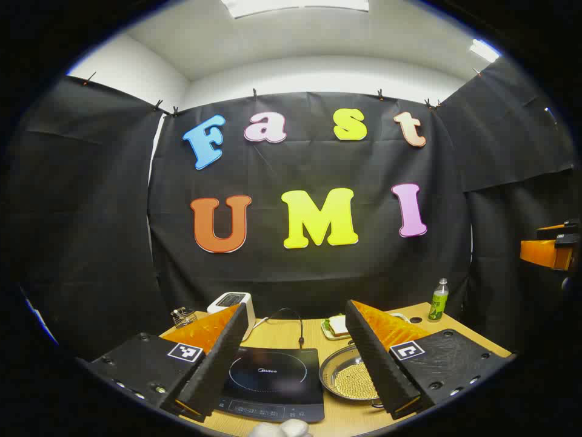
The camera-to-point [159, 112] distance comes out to 82 cm.
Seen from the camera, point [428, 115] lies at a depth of 86 cm.
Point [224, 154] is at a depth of 92 cm.
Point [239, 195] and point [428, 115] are 133 cm apart.
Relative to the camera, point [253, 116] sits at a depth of 95 cm.
